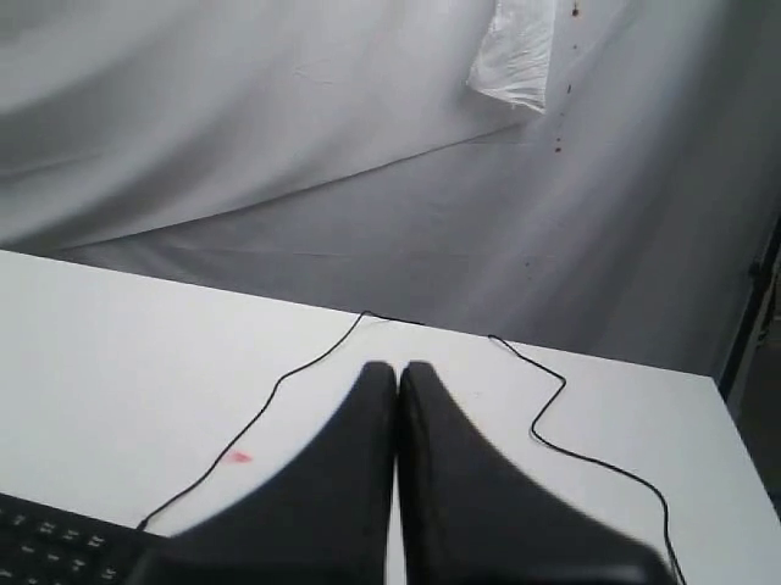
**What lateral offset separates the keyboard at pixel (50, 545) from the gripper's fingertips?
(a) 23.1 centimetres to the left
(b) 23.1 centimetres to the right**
(a)

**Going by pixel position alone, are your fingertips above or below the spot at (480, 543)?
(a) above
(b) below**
(a)

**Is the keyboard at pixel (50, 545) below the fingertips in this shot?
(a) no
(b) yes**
(b)

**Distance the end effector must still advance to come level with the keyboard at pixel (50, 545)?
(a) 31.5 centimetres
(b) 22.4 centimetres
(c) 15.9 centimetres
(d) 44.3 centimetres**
(b)

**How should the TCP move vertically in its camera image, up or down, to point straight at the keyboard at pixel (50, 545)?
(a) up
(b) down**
(b)

